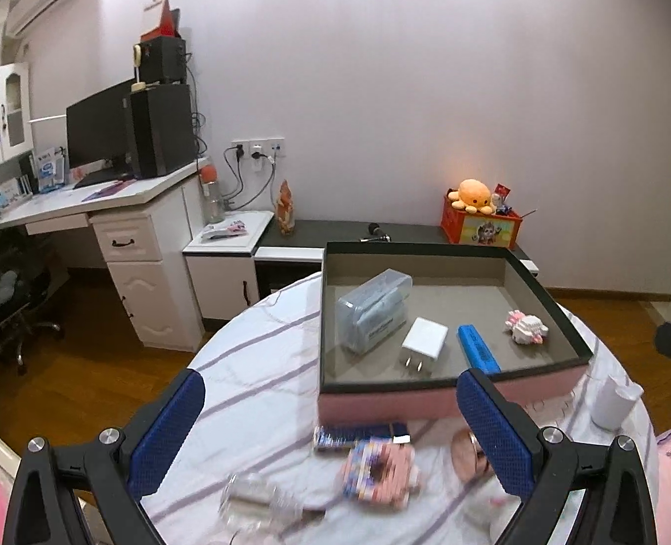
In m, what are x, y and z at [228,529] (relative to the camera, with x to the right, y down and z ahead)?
(-0.076, 0.184, 0.150)

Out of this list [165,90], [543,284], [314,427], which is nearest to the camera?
[314,427]

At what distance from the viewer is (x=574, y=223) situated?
1346 millimetres

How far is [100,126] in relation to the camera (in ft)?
3.288

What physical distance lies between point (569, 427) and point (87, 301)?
2.219m

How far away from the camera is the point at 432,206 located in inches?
54.12

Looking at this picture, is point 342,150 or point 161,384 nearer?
point 161,384

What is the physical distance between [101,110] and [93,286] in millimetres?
1209

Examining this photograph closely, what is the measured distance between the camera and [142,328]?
3.750ft

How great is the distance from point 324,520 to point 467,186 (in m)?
1.244

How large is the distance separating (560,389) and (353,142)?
1.227 metres

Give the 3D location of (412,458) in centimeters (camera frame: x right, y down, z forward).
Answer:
(5.9, 14.0, 19.5)

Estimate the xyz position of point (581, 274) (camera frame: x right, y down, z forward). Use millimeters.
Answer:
(1603, -6, 1506)

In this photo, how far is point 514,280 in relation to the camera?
392mm

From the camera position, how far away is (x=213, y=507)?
6.48 inches

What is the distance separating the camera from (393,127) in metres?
1.199

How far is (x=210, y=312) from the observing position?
1.270 meters

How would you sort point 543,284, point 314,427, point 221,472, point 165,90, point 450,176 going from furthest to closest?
point 543,284 → point 450,176 → point 165,90 → point 314,427 → point 221,472

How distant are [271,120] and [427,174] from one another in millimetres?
735

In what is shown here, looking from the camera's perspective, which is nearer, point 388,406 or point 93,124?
point 388,406

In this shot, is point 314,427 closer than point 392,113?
Yes

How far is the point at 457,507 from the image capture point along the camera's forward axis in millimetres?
169

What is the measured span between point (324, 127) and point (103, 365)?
1.494m
